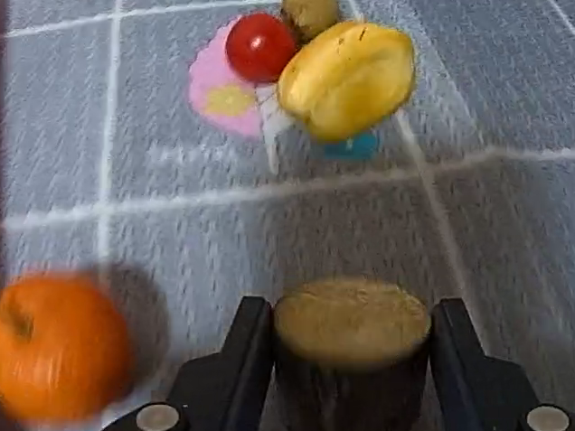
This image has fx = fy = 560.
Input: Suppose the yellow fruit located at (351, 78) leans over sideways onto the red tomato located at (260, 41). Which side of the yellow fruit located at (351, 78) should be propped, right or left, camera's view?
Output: Left
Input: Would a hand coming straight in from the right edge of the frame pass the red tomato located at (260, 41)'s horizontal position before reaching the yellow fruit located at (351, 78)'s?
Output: No
